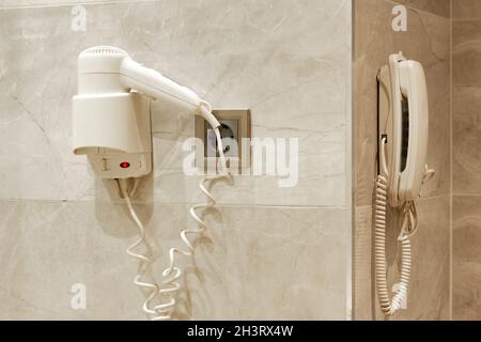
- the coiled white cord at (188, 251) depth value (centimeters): 130
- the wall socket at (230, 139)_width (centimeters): 8
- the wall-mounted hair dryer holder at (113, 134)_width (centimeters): 11
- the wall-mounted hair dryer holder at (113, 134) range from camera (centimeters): 126
